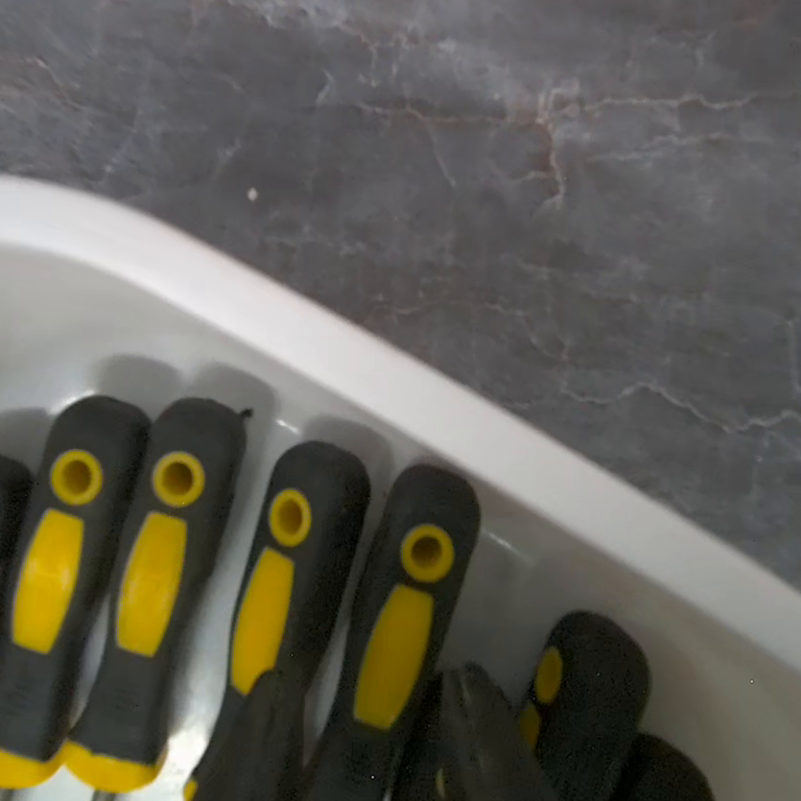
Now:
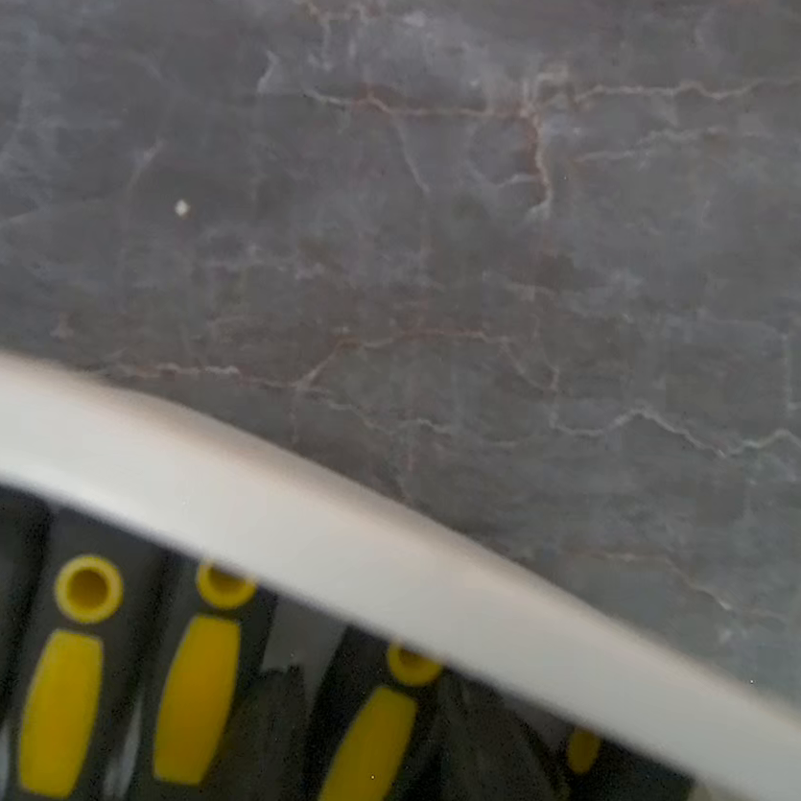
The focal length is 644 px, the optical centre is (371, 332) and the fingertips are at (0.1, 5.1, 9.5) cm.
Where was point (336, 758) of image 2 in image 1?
[367, 651]
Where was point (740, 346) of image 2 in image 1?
[744, 330]
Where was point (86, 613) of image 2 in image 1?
[175, 498]
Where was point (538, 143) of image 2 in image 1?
[552, 146]
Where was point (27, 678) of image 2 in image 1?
[126, 553]
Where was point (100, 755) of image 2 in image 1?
[179, 624]
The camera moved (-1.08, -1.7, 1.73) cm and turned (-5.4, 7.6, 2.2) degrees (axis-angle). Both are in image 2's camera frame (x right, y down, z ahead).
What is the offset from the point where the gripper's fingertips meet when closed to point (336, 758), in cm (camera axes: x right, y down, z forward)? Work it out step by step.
In image 1: (367, 651)
Lens distortion: small
Without the rotation = (367, 651) rotated by (5.4, -7.6, -2.2) degrees = (294, 582)
Parallax in y = 582 − 758 = -176 px
Pixels from centre = 582 − 332 = 250 px
Depth = (focal length × move down − pixels from centre × move ahead) / parallax = (644 × (-1.7) − 250 × 1.73) / (-176) = (-1094.8 − 432.5) / (-176) = -1527.3 / (-176) = 8.7 cm
Right of the camera ≈ -0.5 cm
Down from the camera ≈ 5.3 cm
From the fingertips = (right, down, depth) − fingertips = (-0.5, 5.3, 8.7) − (0.1, 5.1, 9.5) = (-0.6, 0.2, -0.8) cm
If I closed now, would that point be between the fingertips? yes
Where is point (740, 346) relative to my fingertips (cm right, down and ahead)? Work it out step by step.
In image 1: (744, 330)
Lens distortion: small
Without the rotation = (744, 330) rotated by (5.4, -7.6, -2.2) degrees = (638, 259)
Parallax in x = 638 − 740 = -102 px
Pixels from centre = 638 − 371 = 267 px
Depth = (focal length × move right − pixels from centre × move ahead) / parallax = (644 × (-1.08) − 267 × 1.73) / (-102) = (-695.52 − 461.91) / (-102) = -1157.43 / (-102) = 11.3 cm
Right of the camera = (x − centre x) × depth / focal length = (740 − 371) × 11.3 / 644 = 6.5 cm
Down from the camera = (y − centre y) × depth / focal length = (346 − 332) × 11.3 / 644 = 0.2 cm
From the fingertips = (right, down, depth) − fingertips = (6.5, 0.2, 11.3) − (0.1, 5.1, 9.5) = (6.4, -4.9, 1.8) cm
If I closed now, would that point be between the fingertips? no
